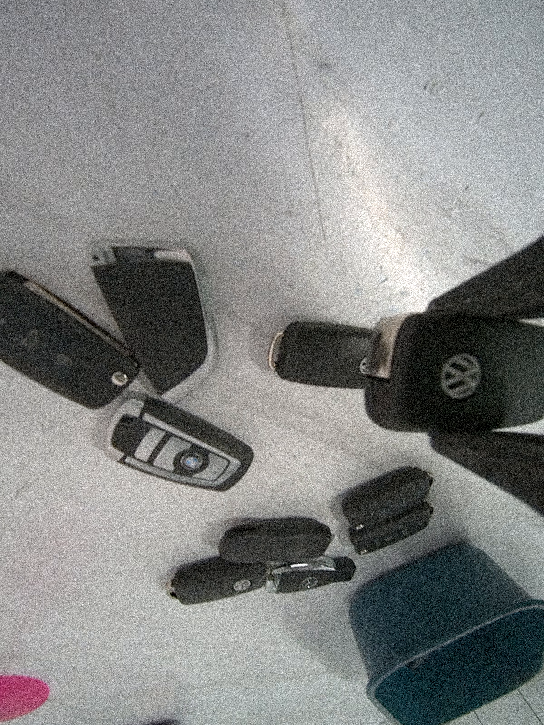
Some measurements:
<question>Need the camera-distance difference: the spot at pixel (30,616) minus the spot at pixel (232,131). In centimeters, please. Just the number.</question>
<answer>9.0</answer>
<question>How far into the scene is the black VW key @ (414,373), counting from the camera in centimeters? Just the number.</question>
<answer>8.0</answer>
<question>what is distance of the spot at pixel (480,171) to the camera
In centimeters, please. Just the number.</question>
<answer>15.1</answer>
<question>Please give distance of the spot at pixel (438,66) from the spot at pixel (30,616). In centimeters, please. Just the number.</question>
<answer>39.1</answer>
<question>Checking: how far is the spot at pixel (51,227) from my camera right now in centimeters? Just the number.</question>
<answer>12.4</answer>
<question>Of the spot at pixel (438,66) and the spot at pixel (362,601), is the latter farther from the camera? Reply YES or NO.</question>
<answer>YES.</answer>
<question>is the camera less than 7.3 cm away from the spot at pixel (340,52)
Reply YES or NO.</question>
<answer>NO.</answer>
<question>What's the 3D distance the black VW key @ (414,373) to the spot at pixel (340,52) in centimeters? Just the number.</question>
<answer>12.9</answer>
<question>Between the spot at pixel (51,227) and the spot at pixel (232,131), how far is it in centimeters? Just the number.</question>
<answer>7.7</answer>
